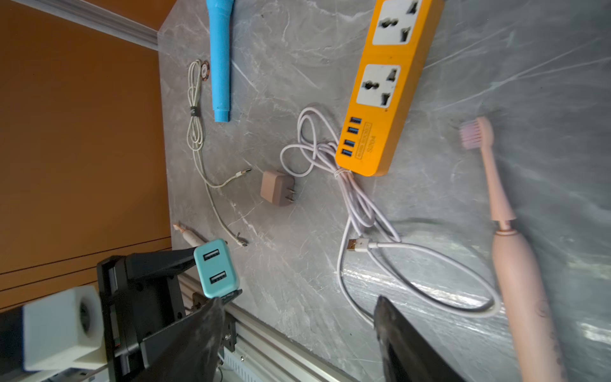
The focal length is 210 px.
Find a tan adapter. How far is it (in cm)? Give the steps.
Position in the image: (276, 187)
Edge pixels: (275, 205), (279, 172)
Size in pixels = sqrt((279 - 275)**2 + (205 - 172)**2) = 33 px
Physical size ~ 4.5 cm
Distance = focal length * physical size / size in pixels = 210 * 4.5 / 33 = 28.6 cm
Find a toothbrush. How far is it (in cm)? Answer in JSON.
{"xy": [506, 251], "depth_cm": 15.6}
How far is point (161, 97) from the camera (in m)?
0.684
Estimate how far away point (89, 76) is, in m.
0.604
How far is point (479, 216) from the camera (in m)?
0.180
